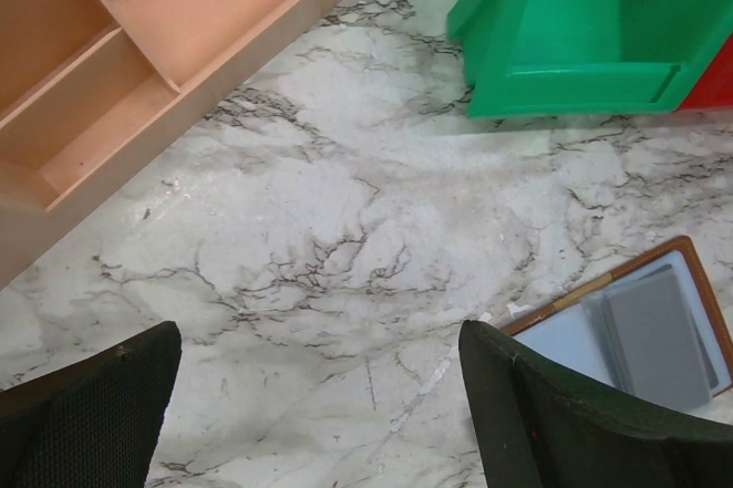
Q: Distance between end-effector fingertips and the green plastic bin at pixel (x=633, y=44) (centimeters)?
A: Looks like 26.3 centimeters.
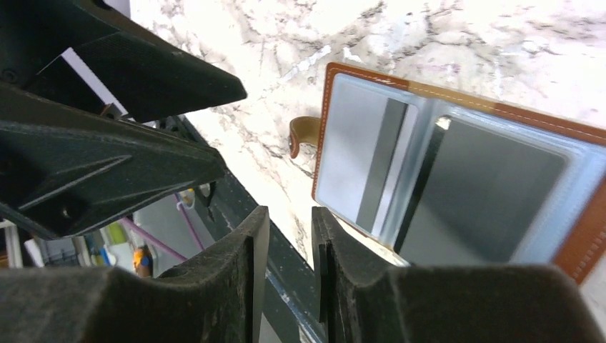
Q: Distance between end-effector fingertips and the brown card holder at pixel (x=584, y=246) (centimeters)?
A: Looks like 12.1 centimeters.
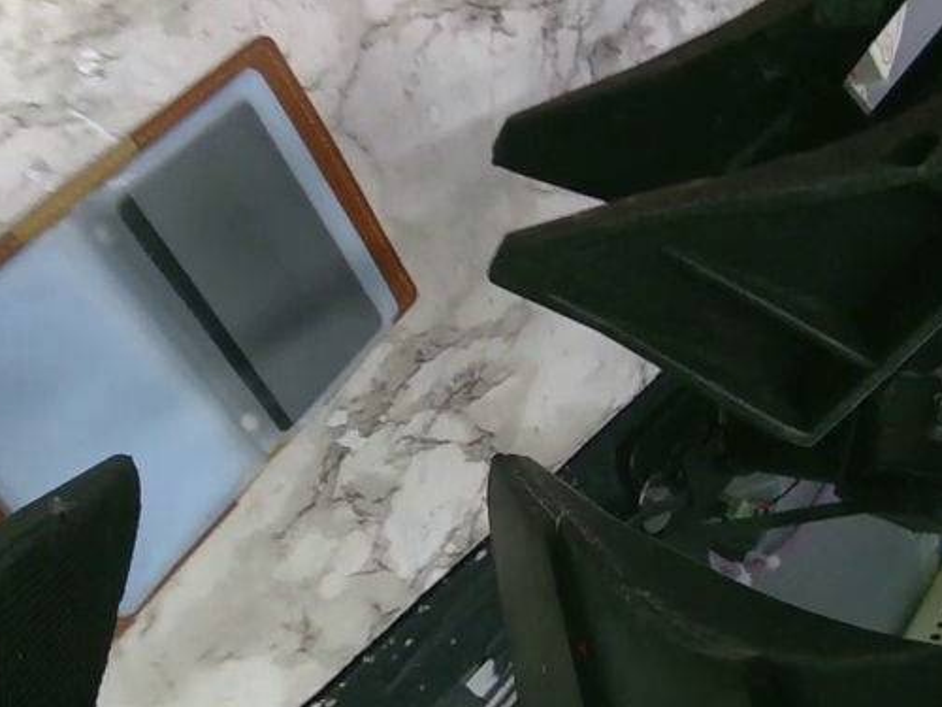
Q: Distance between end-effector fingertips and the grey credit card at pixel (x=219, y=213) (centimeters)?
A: Looks like 11.0 centimeters.
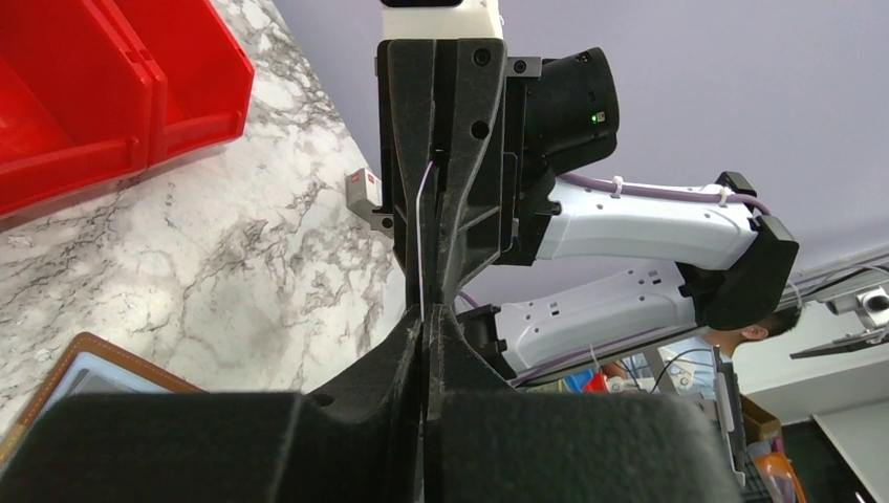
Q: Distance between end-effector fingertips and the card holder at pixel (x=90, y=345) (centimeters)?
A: Looks like 24.2 centimeters.
